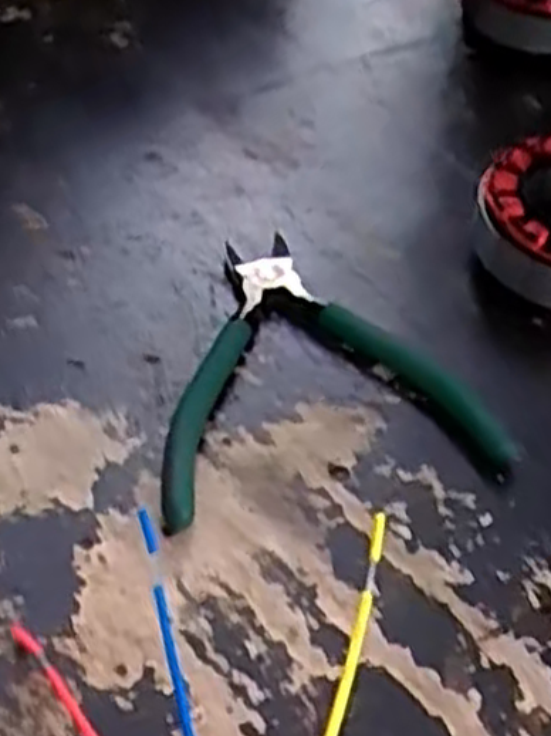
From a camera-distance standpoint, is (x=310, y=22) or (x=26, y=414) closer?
(x=26, y=414)

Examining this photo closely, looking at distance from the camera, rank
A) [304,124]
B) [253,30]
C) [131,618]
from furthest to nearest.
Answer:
[253,30] → [304,124] → [131,618]

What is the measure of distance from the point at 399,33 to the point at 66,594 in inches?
14.80

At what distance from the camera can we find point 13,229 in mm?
472

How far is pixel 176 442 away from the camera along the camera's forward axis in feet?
1.281

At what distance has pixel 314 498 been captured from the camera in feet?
1.270

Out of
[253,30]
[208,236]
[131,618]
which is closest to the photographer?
[131,618]

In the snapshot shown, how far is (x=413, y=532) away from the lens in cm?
37.8

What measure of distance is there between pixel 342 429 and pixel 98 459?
0.302 ft

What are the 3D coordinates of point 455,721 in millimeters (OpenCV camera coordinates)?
(56, 109, 331)

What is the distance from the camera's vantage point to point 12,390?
1.358 ft

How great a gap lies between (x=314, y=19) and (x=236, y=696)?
0.416m

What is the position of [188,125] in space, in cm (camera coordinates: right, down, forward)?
(-4.3, -12.0, 53.5)

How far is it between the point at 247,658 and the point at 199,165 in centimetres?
25.7

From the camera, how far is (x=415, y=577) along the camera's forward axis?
366 millimetres

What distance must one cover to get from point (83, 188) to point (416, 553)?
241 mm

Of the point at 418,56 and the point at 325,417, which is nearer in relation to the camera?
the point at 325,417

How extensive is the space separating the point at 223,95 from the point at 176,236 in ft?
0.372

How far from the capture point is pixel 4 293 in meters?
0.446

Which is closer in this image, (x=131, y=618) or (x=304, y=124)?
(x=131, y=618)

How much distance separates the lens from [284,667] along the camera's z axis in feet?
1.121

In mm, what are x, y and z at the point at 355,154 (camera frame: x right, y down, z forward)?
(40, -105, 529)

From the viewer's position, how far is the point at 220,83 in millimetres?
561
